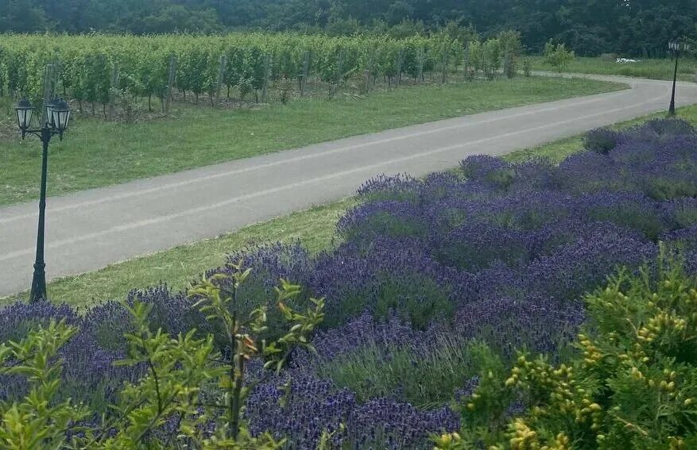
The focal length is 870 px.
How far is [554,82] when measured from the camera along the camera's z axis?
113 ft

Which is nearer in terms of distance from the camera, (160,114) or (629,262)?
(629,262)

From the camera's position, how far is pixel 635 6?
6481 cm

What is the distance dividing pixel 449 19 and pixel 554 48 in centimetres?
1582

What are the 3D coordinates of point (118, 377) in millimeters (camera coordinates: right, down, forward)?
(-1075, 714, 4051)

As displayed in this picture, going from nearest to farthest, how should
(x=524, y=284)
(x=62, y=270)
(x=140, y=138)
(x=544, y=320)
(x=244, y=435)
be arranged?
(x=244, y=435)
(x=544, y=320)
(x=524, y=284)
(x=62, y=270)
(x=140, y=138)

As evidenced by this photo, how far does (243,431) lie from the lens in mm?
2176

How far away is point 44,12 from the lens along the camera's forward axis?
172ft

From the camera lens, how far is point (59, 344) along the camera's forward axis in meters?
2.47

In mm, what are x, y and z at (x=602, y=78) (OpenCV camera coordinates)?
(12214, -7061, 41562)

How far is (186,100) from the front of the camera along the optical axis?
25.0m

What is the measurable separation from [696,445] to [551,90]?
98.6ft

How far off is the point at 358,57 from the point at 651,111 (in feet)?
33.9

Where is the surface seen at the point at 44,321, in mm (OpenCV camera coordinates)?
(-1816, 579, 5164)

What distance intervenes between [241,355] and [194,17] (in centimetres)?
5732

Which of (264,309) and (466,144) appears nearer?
(264,309)

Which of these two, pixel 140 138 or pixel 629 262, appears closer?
pixel 629 262

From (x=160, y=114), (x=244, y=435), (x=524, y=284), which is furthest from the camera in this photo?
(x=160, y=114)

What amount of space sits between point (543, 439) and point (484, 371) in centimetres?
29

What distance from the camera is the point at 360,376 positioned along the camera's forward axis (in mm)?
4180

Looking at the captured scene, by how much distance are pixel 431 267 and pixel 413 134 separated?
13.7 meters

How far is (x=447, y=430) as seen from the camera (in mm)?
3369

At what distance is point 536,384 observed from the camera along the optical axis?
3.04 metres
